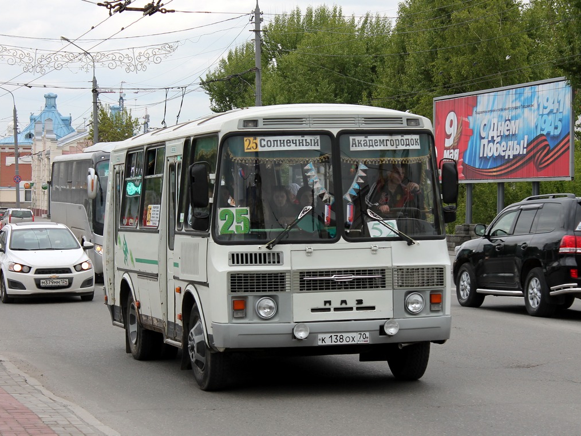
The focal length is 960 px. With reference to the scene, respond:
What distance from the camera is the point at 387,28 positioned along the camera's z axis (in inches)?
2939

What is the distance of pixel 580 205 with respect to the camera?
15050 millimetres

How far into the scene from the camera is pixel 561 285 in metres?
14.9

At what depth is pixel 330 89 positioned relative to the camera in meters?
69.5

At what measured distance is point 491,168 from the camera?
122ft

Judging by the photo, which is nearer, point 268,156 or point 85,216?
point 268,156

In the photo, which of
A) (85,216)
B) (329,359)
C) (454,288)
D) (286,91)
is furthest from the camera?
(286,91)

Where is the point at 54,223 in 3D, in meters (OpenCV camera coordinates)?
(-5.30, 0.13, 21.63)

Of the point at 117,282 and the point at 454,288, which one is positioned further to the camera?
the point at 454,288

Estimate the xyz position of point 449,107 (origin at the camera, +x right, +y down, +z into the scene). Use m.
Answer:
(6.54, -4.52, 39.76)

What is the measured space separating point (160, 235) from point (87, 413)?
2821 millimetres

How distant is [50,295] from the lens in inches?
817

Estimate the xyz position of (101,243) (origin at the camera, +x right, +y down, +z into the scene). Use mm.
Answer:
(-5169, 703, 26273)

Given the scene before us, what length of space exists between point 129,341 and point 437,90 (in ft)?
148

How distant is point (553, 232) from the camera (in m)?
15.4

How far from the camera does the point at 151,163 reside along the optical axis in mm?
10929

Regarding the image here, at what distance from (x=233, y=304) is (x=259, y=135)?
5.05ft

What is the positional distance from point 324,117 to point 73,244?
13293 mm

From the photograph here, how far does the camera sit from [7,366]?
10.5 m

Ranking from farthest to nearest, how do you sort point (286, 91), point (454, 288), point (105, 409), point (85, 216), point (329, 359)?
1. point (286, 91)
2. point (85, 216)
3. point (454, 288)
4. point (329, 359)
5. point (105, 409)

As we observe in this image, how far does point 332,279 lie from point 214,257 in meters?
1.06

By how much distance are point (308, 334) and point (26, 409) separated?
2.45m

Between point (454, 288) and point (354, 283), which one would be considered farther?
point (454, 288)
